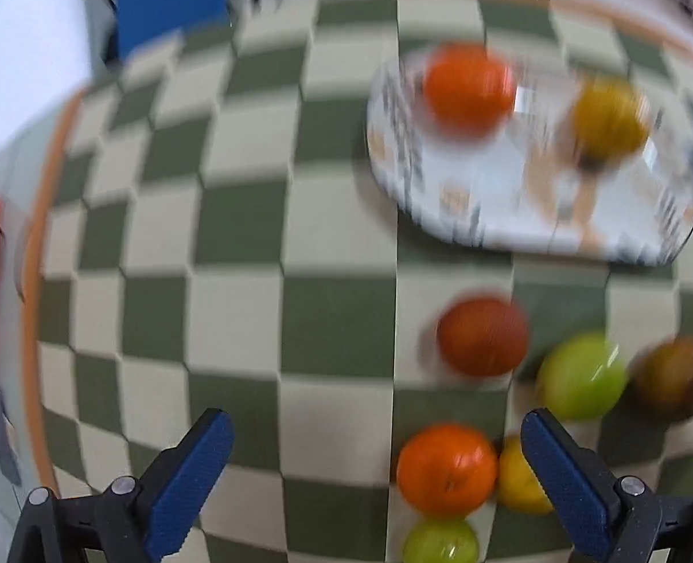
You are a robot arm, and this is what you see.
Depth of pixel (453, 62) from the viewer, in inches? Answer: ~7.6 in
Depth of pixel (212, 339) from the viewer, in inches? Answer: ~10.0 in
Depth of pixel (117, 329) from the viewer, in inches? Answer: ~10.7 in
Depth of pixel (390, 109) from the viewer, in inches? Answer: ~9.2 in
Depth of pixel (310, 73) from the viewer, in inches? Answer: ~10.7 in
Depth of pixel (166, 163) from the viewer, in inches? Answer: ~11.2 in
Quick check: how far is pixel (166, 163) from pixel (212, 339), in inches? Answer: ~6.7 in
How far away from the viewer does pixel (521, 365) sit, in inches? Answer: ~8.5 in
